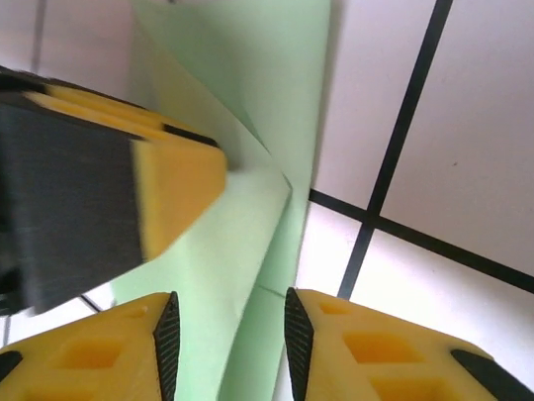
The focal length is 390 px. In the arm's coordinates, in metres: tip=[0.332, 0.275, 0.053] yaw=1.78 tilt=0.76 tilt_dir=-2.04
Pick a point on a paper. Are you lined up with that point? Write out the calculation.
Paper: at (231, 66)
Going straight down, the gripper lands at: (310, 270)
Gap right in the image ≈ -0.028 m
Gap up in the image ≈ 0.070 m
Image right, in the arm's axes = (cos(yaw), sin(yaw)) = (cos(1.78), sin(1.78)) = (-0.208, 0.978)
Image up, in the arm's axes = (-sin(yaw), cos(yaw)) = (-0.978, -0.208)
Move = gap right × image right + gap up × image up = -0.028 × (-0.208, 0.978) + 0.070 × (-0.978, -0.208) = (-0.063, -0.042) m
Target = tip + move = (0.332, 0.275) + (-0.063, -0.042) = (0.269, 0.233) m
Distance to move = √((-0.063)² + (-0.042)²) = 0.076 m
Lined up (within 0.02 m)? 0.076 ≥ 0.02, so no
